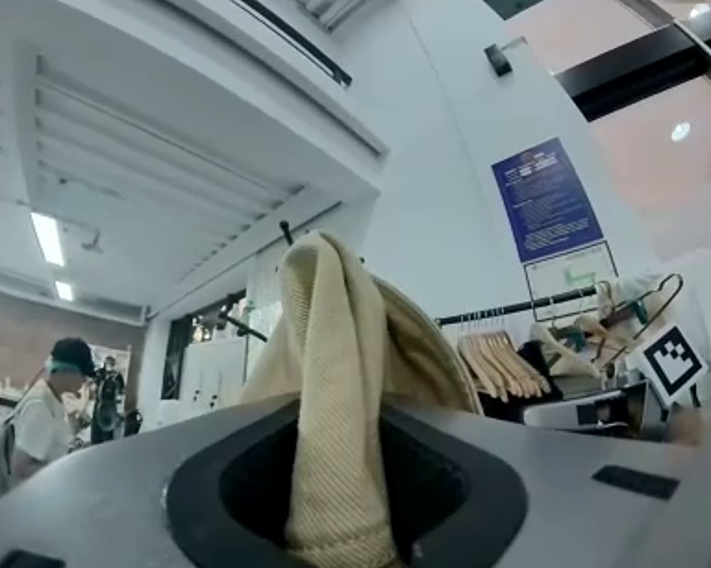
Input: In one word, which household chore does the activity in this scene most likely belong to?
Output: Laundry
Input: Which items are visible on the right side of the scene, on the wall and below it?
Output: Blue poster, framed sign, hangers, black-and-white square marker
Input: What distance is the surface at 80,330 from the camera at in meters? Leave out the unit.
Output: 3.39
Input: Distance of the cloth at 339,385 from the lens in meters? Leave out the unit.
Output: 0.08
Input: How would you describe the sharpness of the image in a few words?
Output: Somewhat soft and slightly blurry
